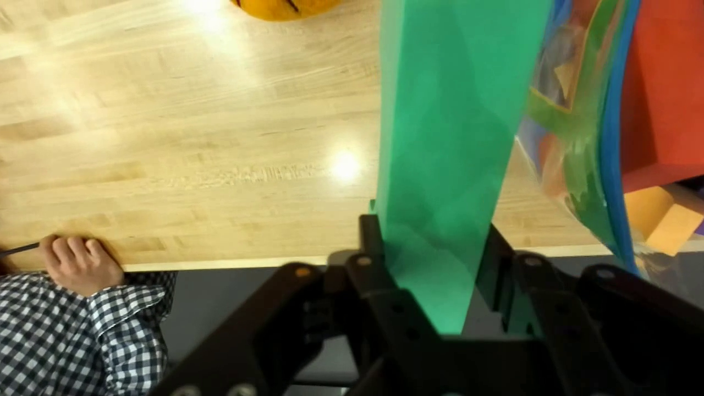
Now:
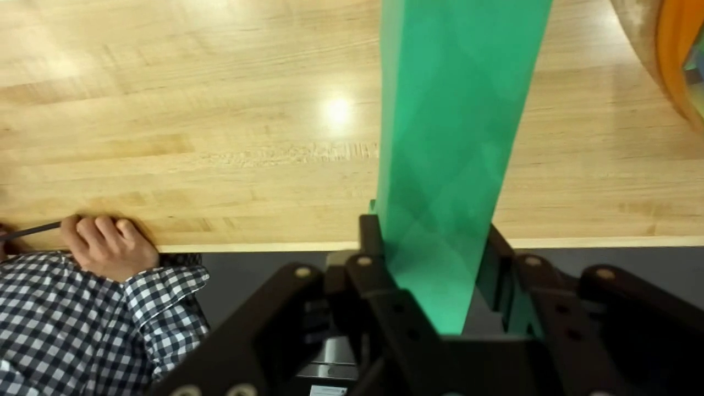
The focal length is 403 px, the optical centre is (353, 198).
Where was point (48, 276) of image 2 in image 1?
[26, 293]
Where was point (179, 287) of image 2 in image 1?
[136, 302]
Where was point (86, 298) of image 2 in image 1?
[55, 313]
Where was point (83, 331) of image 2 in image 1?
[49, 341]
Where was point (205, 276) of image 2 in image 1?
[161, 293]
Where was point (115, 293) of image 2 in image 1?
[83, 310]
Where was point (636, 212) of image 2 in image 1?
[510, 224]
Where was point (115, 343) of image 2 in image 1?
[78, 355]
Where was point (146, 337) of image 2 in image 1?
[103, 348]
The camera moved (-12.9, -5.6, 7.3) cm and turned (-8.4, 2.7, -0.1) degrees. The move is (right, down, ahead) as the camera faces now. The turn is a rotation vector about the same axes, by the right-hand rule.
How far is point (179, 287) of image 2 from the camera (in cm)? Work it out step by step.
Same point in image 1: (136, 302)
Lens distortion: small
Without the rotation = (136, 302) rotated by (8.4, -2.7, 0.1) degrees = (117, 242)
Shift in x = 117 - 179 = -62 px
Pixels from centre = 117 - 353 = -236 px
Depth = (focal length * move right - pixels from centre * move ahead) / shift = (403 * (-12.9) - (-236) * 7.3) / (-62) = (-5198.7 - (-1722.8)) / (-62) = -3475.9 / (-62) = 56.1 cm
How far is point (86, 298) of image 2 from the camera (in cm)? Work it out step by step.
Same point in image 1: (55, 313)
Lens distortion: small
Without the rotation = (55, 313) rotated by (8.4, -2.7, 0.1) degrees = (34, 254)
Shift in x = 34 - 86 = -52 px
Pixels from centre = 34 - 353 = -319 px
Depth = (focal length * move right - pixels from centre * move ahead) / shift = (403 * (-12.9) - (-319) * 7.3) / (-52) = (-5198.7 - (-2328.7)) / (-52) = -2870 / (-52) = 55.2 cm
